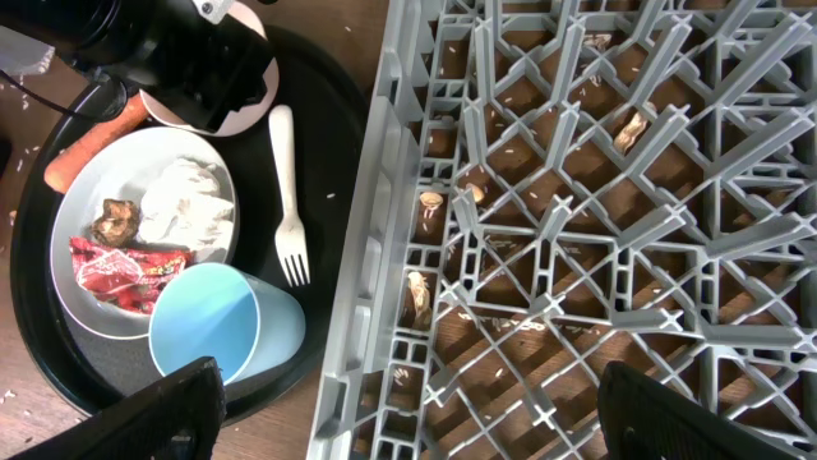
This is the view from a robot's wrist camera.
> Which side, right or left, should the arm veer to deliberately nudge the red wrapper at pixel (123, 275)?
left
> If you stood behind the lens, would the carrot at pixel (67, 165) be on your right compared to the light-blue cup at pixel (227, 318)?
no
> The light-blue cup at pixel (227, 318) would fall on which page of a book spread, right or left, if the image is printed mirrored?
right
